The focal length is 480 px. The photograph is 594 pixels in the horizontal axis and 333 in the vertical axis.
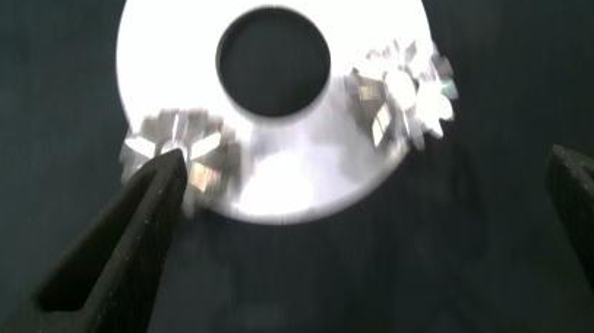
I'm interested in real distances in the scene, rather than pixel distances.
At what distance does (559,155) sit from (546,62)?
0.105 metres

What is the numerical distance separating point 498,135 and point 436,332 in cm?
9.8

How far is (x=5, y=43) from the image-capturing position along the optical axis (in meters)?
0.225

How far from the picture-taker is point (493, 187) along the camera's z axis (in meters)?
0.210

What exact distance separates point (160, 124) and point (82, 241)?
0.112 meters

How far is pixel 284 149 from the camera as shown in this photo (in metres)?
0.212

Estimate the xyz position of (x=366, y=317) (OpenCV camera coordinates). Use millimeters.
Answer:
(34, 73, 225)

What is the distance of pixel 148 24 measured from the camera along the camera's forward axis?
0.682 ft

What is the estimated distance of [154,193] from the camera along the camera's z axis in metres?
0.107

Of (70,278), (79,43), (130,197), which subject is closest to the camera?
(70,278)

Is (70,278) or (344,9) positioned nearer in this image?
(70,278)

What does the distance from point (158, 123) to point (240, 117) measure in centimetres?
3.4

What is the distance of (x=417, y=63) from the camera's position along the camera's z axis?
0.199 meters

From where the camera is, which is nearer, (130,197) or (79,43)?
(130,197)

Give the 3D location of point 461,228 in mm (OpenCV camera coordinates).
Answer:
(76, 29, 214)

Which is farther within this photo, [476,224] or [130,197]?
[476,224]

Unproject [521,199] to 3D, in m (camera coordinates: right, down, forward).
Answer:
(0.102, 0.015, 0.209)

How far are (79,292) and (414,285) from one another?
16.8 cm

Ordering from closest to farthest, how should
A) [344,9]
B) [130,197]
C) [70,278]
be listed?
1. [70,278]
2. [130,197]
3. [344,9]

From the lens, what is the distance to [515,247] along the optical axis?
0.698 feet

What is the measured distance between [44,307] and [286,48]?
0.510 ft

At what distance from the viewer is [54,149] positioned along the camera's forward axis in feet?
0.751

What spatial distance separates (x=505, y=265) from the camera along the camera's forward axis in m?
0.214
